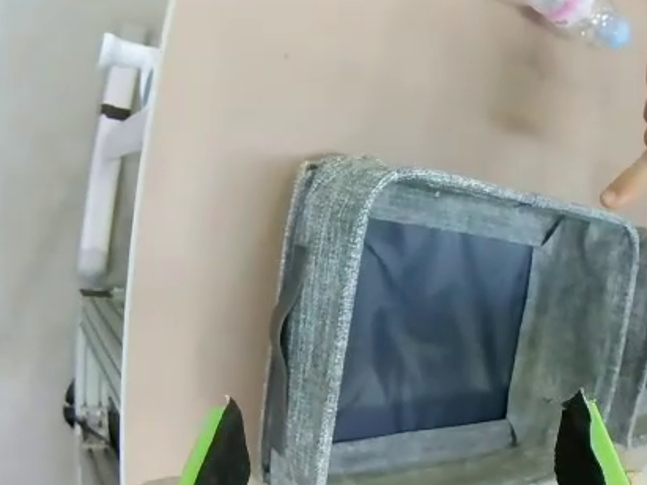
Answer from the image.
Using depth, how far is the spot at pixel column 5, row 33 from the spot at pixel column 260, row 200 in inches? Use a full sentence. The distance separating the spot at pixel column 5, row 33 and the spot at pixel column 260, row 200 is roughly 38.7 inches.
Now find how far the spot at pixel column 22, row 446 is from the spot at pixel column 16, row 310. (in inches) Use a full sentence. The real-world distance between the spot at pixel column 16, row 310 and the spot at pixel column 22, row 446 is approximately 12.2 inches.
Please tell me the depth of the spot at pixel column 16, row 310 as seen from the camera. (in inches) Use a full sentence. The depth of the spot at pixel column 16, row 310 is 42.3 inches.
